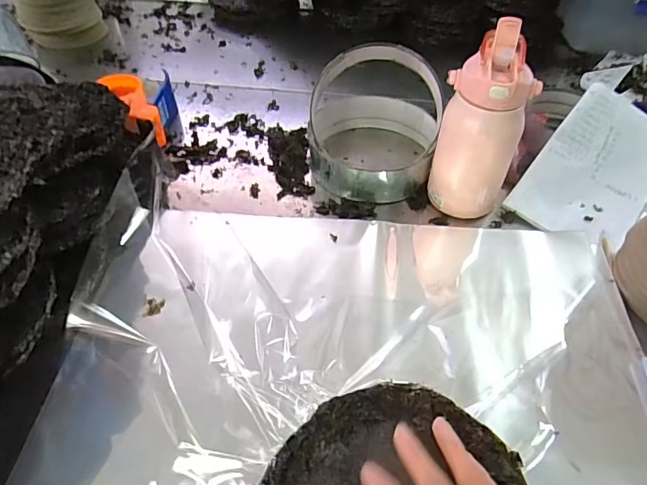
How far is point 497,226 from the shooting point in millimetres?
623

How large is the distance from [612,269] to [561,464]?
0.873ft

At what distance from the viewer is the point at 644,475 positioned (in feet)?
1.326

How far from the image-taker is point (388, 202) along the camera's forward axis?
65.9 cm

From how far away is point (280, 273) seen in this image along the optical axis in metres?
0.574

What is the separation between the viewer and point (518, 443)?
44.0 centimetres

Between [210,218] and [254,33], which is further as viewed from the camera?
[254,33]

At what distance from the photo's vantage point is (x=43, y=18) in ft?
2.959

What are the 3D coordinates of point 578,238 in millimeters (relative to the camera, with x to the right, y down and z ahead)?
(346, -5, 597)

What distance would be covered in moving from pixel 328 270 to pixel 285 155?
22.2 cm

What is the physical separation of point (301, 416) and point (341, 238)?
276 millimetres

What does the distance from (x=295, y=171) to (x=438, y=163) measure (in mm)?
214

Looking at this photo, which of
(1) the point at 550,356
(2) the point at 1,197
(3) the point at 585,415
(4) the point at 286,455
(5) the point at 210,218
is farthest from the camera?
(5) the point at 210,218

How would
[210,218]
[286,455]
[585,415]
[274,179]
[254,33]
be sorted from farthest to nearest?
[254,33]
[274,179]
[210,218]
[585,415]
[286,455]

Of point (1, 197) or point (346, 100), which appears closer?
point (1, 197)

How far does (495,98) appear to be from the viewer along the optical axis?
19.36 inches

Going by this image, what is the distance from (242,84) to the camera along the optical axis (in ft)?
2.833

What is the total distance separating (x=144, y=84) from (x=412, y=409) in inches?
27.00

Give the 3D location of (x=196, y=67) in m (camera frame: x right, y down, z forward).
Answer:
(-0.247, -0.343, 0.906)

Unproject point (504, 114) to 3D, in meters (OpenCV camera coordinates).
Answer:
(0.209, -0.148, 0.515)

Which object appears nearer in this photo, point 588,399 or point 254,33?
point 588,399

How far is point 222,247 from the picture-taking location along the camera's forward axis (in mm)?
592

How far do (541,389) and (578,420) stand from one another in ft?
0.142
